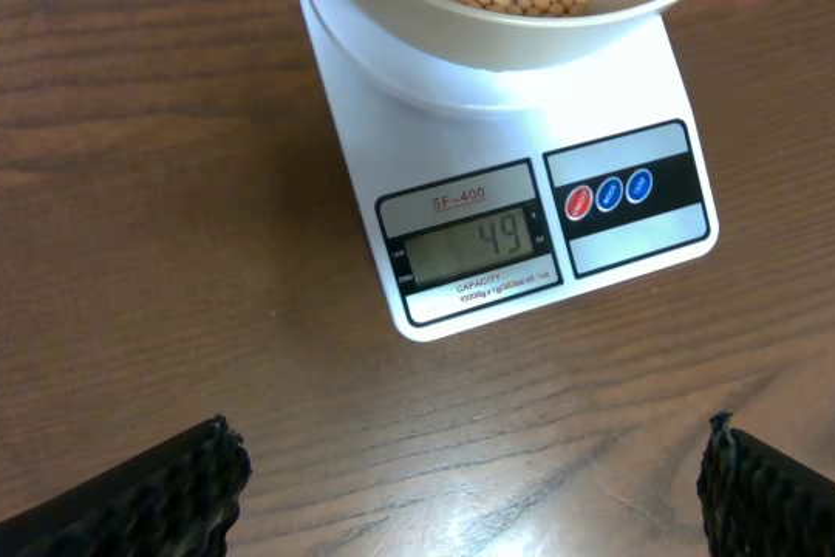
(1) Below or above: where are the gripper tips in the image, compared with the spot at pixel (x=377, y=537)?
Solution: The gripper tips appear above the spot at pixel (x=377, y=537) in the image.
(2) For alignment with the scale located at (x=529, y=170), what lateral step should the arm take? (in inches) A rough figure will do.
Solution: About 1 in to the right, I think.
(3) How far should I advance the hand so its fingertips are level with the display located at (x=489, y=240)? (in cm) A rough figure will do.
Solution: 12 cm along the approach axis.
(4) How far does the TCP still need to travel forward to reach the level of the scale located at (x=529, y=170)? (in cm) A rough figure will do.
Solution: 14 cm forward.
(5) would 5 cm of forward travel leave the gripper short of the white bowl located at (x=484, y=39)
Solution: Yes
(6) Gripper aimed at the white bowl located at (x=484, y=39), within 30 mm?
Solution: No
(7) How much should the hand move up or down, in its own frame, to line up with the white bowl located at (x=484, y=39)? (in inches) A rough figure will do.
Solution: It's 3 in up in the gripper's frame.
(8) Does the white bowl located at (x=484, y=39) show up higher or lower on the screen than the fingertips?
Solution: In the camera image, the white bowl located at (x=484, y=39) appears higher than the fingertips.
